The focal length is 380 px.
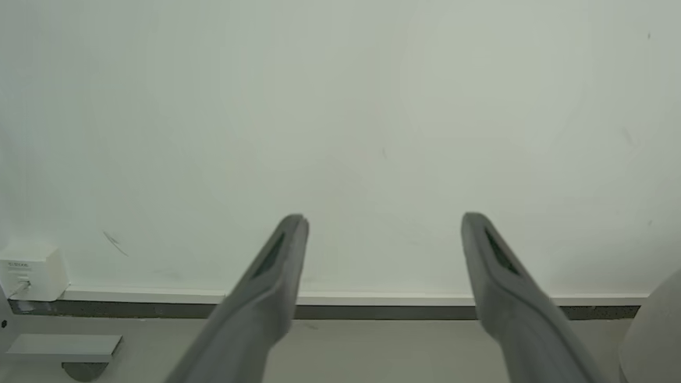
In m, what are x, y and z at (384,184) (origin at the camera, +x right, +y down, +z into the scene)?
(0.078, -0.012, 0.656)

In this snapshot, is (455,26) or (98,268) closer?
(455,26)

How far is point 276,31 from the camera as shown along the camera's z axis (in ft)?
1.81

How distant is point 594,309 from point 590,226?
0.751 feet

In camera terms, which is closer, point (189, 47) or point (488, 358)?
point (189, 47)

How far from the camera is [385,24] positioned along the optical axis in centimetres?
54.5

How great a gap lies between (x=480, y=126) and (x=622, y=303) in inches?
21.79

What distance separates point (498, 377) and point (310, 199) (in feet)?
1.56

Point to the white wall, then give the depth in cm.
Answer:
[423,93], 58.8 cm

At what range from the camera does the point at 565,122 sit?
60.5cm

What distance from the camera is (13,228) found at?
693 millimetres

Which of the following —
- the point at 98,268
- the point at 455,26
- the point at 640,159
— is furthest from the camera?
the point at 98,268

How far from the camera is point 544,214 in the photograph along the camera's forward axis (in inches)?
26.89

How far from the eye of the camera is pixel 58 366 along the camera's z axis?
66.4cm

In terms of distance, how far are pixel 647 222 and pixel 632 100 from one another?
270 millimetres

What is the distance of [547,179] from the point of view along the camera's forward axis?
0.65m

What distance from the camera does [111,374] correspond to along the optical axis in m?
0.66

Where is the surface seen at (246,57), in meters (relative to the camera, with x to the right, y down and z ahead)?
(-0.136, -0.196, 0.567)
